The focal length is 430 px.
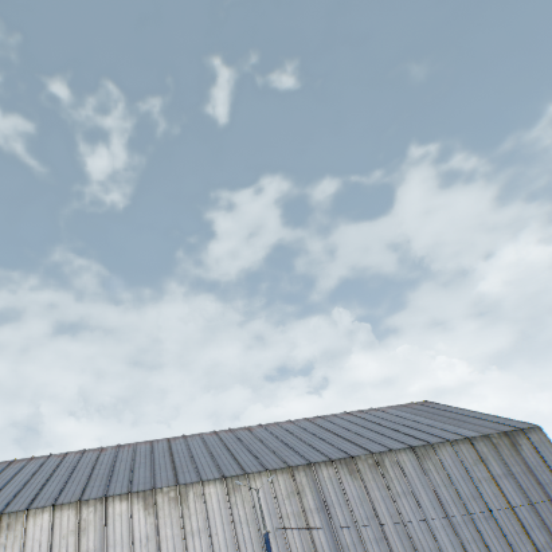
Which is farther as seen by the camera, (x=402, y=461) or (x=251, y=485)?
(x=402, y=461)

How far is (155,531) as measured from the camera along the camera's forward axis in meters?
22.0

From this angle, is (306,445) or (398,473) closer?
(398,473)

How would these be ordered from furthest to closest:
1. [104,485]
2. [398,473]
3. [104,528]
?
[398,473] > [104,485] > [104,528]

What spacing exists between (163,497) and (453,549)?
17.2m

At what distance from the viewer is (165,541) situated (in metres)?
21.7

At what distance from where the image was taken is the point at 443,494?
26813 mm

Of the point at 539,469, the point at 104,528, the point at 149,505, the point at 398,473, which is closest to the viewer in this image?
the point at 104,528

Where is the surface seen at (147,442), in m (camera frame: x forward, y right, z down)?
(35.17, -11.42, 15.13)

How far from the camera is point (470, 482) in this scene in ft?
91.1

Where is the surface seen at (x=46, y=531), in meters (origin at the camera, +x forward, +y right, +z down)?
(20.88, -12.79, 14.45)

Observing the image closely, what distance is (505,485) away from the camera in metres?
28.1

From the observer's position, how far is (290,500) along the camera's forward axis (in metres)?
24.8

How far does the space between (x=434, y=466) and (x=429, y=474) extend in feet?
2.58

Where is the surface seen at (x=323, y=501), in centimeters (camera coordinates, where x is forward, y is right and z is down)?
(2507, 282, 1411)

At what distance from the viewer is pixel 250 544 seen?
22414mm

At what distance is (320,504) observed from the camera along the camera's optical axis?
81.7 ft

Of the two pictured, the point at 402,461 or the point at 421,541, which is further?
the point at 402,461

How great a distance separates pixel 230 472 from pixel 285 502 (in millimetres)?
3951

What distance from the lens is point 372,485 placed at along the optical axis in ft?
86.8

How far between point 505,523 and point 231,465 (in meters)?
17.1

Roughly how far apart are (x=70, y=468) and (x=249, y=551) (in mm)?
15584

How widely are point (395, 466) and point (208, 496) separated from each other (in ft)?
40.6
